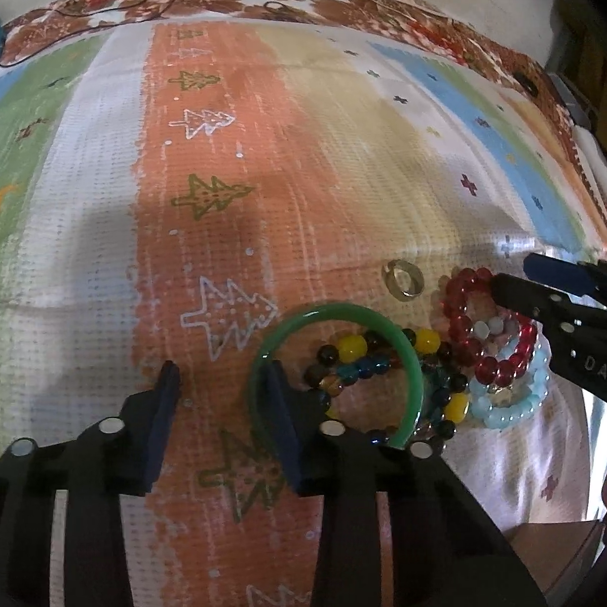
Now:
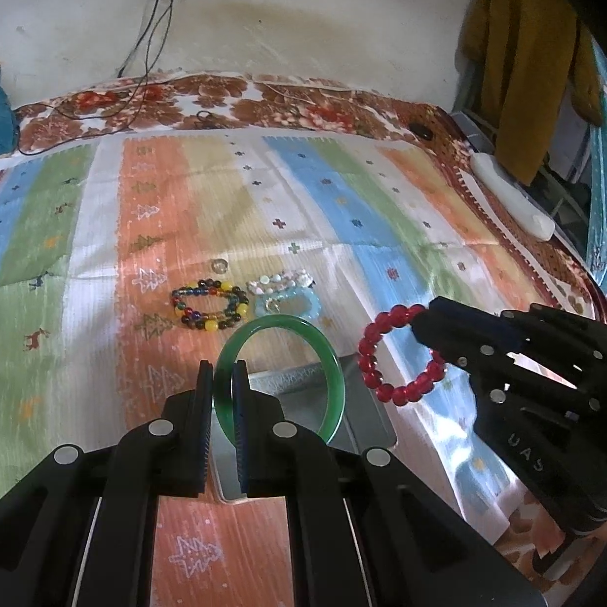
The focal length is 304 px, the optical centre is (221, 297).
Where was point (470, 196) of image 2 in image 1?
[585, 179]
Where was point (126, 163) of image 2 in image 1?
[158, 48]
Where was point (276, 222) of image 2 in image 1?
[464, 181]
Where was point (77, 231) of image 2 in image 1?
[46, 169]
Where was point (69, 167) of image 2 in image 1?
[60, 66]
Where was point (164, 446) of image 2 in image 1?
on the gripper
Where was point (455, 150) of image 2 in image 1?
[559, 116]
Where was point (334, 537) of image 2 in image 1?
on the gripper
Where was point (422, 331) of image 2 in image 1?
moved
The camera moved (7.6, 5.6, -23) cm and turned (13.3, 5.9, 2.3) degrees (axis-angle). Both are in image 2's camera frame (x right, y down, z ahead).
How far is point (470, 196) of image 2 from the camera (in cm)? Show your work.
Match in image 1: (585, 179)
Lens distortion: too large to triangulate
Estimated depth ≈ 59.0 cm
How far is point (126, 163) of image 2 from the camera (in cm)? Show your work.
Match in image 1: (158, 48)
Lens distortion: too large to triangulate
Estimated depth ≈ 50.0 cm
